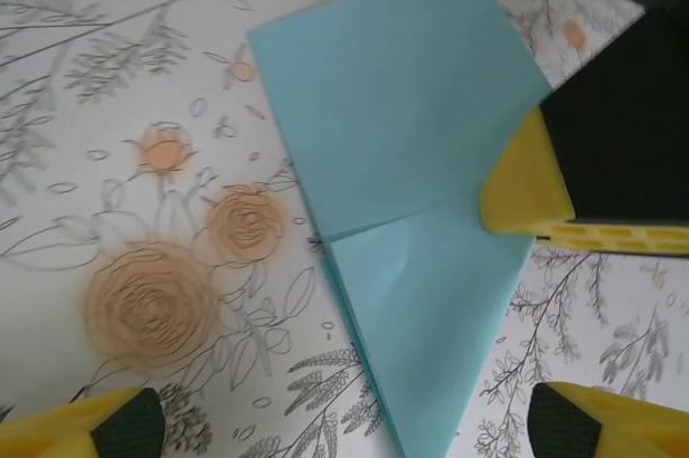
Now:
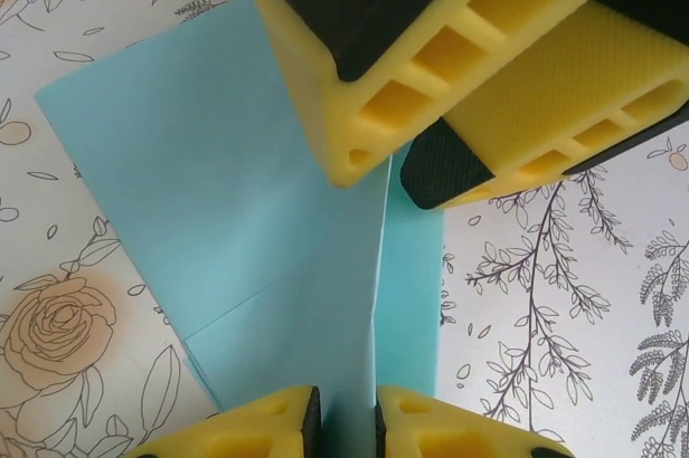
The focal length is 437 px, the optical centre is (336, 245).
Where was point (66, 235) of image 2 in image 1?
[262, 162]
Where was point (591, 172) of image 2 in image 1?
[601, 264]
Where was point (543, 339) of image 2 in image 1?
[533, 359]
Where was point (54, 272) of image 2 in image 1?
[250, 185]
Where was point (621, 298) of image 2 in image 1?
[588, 354]
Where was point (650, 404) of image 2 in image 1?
hidden
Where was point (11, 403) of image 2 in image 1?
[208, 263]
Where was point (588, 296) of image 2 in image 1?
[570, 344]
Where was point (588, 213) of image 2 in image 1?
[589, 291]
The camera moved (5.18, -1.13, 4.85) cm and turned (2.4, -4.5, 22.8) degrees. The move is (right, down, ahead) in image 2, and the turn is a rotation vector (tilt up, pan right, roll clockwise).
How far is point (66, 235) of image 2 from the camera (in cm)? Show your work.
Match in image 1: (262, 162)
Lens distortion: small
Corrected for the turn = (262, 162) rotated by (-2.4, 4.5, -22.8) degrees = (274, 209)
Parallax in x = 274 − 66 = 208 px
Pixels from centre = 274 − 336 = -62 px
Depth = (focal length × move right − pixels from centre × move ahead) ÷ parallax = (437 × 5.18 − (-62) × 4.85) ÷ 208 = (2263.66 − (-300.7)) ÷ 208 = 2564.36 ÷ 208 = 12.3 cm
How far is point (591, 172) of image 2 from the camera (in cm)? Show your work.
Match in image 1: (601, 264)
Lens distortion: small
Corrected for the turn = (601, 264) rotated by (-2.4, 4.5, -22.8) degrees = (638, 167)
Parallax in x = 638 − 591 = 47 px
Pixels from centre = 638 − 336 = 302 px
Depth = (focal length × move right − pixels from centre × move ahead) ÷ parallax = (437 × 5.18 − 302 × 4.85) ÷ 47 = (2263.66 − 1464.7) ÷ 47 = 798.96 ÷ 47 = 17.0 cm
